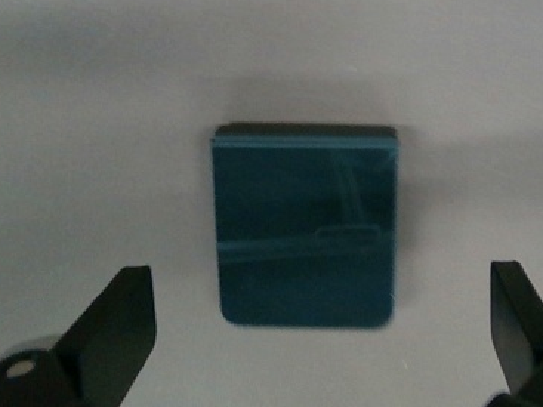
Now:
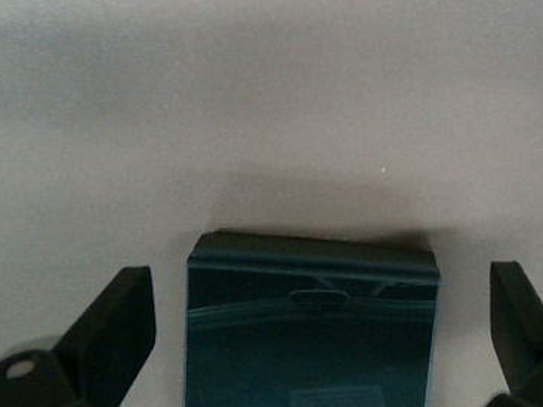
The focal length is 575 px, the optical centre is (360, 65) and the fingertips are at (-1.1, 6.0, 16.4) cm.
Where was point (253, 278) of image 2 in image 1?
[261, 153]
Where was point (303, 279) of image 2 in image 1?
[299, 152]
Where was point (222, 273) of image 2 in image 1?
[239, 149]
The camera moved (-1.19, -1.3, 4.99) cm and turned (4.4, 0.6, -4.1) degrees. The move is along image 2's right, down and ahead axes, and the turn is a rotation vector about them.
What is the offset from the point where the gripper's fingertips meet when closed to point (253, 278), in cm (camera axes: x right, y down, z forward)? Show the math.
Match in image 1: (261, 153)
Lens distortion: small
With the camera's turn undone = (261, 153) rotated by (-4.4, -0.6, 4.1) degrees = (246, 191)
Shift in y = 191 - 278 = -87 px
Pixels from centre = 191 - 65 = 126 px
Depth = (focal length × move down - pixels from centre × move ahead) / shift = (575 × (-1.3) - 126 × 4.99) / (-87) = (-747.5 - 628.74) / (-87) = -1376.24 / (-87) = 15.8 cm
Right of the camera = (x - centre x) × depth / focal length = (253 - 360) × 15.8 / 575 = -2.9 cm
Down from the camera = (y - centre y) × depth / focal length = (278 - 65) × 15.8 / 575 = 5.9 cm
Offset = (right, down, depth) - fingertips = (-2.9, 5.9, 15.8) - (-1.1, 6.0, 16.4) = (-1.8, -0.1, -0.6) cm
Between the fingers? yes
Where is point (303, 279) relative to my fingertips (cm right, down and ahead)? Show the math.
Match in image 1: (299, 152)
Lens distortion: small
With the camera's turn undone = (299, 152) rotated by (-4.4, -0.6, 4.1) degrees = (284, 193)
Shift in y = 193 - 279 = -86 px
Pixels from centre = 193 - 65 = 128 px
Depth = (focal length × move down - pixels from centre × move ahead) / shift = (575 × (-1.3) - 128 × 4.99) / (-86) = (-747.5 - 638.72) / (-86) = -1386.22 / (-86) = 16.1 cm
Right of the camera = (x - centre x) × depth / focal length = (303 - 360) × 16.1 / 575 = -1.6 cm
Down from the camera = (y - centre y) × depth / focal length = (279 - 65) × 16.1 / 575 = 6.0 cm
Offset = (right, down, depth) - fingertips = (-1.6, 6.0, 16.1) - (-1.1, 6.0, 16.4) = (-0.5, 0.0, -0.3) cm
Between the fingers? yes
